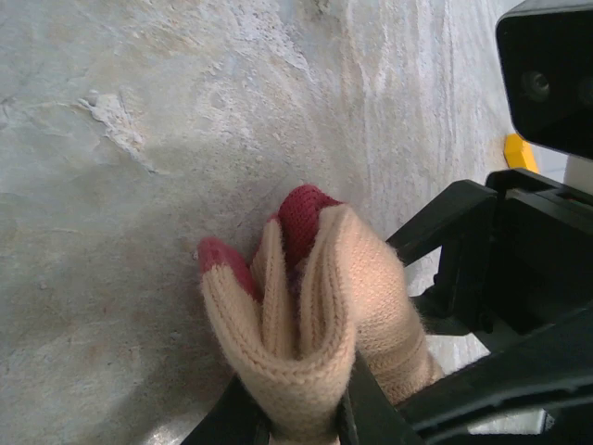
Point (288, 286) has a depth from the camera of 9.0 centimeters.
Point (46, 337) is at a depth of 7.7 centimeters.
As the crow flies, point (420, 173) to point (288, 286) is 14.6 centimeters.
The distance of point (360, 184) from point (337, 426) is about 11.5 centimeters.
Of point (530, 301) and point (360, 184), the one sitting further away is point (360, 184).
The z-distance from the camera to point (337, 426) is 6.7 centimeters.
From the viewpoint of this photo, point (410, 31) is 21.9 centimeters away.
